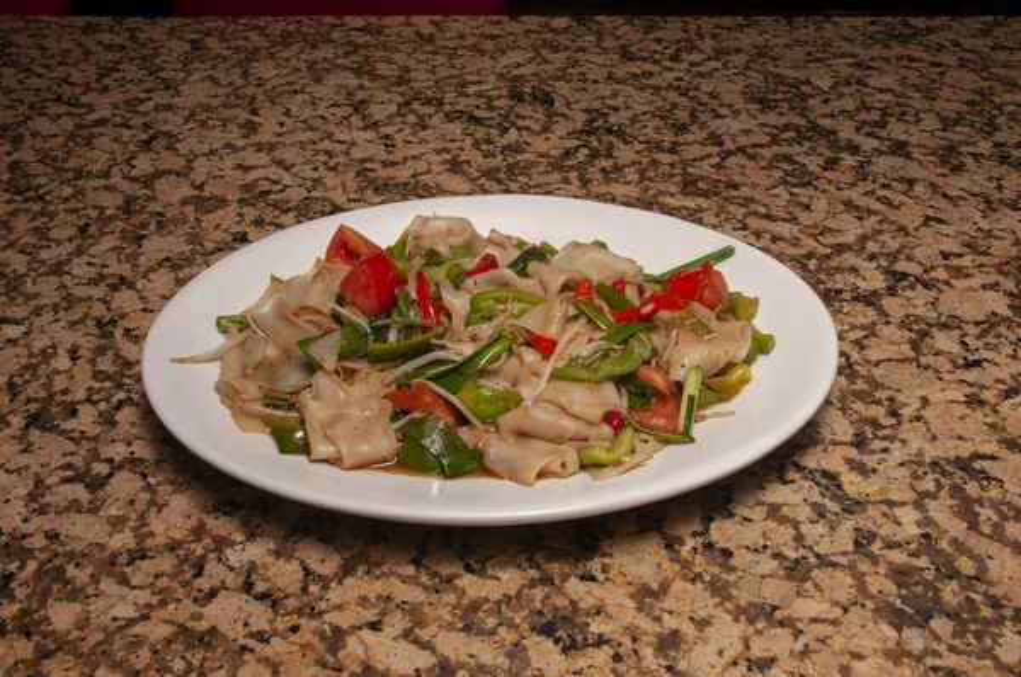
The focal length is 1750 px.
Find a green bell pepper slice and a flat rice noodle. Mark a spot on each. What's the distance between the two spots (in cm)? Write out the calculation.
Green bell pepper slice: pixel (610, 364), depth ~ 79.8 cm
Flat rice noodle: pixel (550, 424), depth ~ 76.9 cm
Difference in the image plane ~ 3.8 cm
Depth difference = 79.8 - 76.9 = 2.9 cm
Straight-line distance = sqrt(difference in the image plane**2 + depth difference**2) = sqrt(3.8**2 + 2.9**2) = 4.8 cm
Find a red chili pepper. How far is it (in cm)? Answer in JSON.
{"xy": [649, 308], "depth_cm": 83.0}
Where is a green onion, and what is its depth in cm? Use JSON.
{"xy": [695, 264], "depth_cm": 90.5}
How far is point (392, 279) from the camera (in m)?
0.857
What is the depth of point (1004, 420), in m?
0.854
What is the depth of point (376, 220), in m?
0.963
